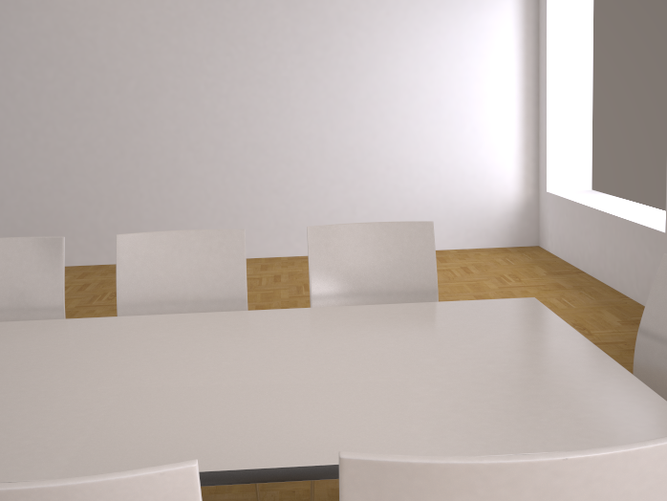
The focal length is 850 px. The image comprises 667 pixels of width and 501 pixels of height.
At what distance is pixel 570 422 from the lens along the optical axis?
1.75 meters

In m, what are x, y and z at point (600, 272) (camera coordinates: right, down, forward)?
(1.95, 0.16, 6.23)

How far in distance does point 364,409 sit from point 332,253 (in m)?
1.33

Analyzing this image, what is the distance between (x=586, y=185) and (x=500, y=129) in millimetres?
890

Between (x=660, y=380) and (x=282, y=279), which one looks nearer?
(x=660, y=380)

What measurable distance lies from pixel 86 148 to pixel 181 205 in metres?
0.95

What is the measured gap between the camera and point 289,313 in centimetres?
271

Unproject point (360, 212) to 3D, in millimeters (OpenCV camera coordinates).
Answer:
(243, -339, 7579)

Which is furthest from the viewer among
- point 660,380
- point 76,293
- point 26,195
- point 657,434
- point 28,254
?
point 26,195

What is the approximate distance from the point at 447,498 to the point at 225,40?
656cm

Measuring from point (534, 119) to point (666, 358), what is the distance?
549cm

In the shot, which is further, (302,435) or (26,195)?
(26,195)

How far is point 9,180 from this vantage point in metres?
7.34

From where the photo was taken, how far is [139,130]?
24.1ft

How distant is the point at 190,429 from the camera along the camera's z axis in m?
1.78

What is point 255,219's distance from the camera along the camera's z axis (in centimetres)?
753

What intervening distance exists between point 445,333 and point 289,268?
15.5 feet

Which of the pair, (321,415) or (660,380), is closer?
(321,415)

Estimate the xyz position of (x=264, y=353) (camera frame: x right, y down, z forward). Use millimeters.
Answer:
(-187, 276, 2290)

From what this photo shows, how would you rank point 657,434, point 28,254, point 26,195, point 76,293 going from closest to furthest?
point 657,434
point 28,254
point 76,293
point 26,195

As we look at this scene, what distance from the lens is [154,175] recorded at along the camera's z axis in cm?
741

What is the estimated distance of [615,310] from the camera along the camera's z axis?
5.42 metres

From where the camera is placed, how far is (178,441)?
172 centimetres
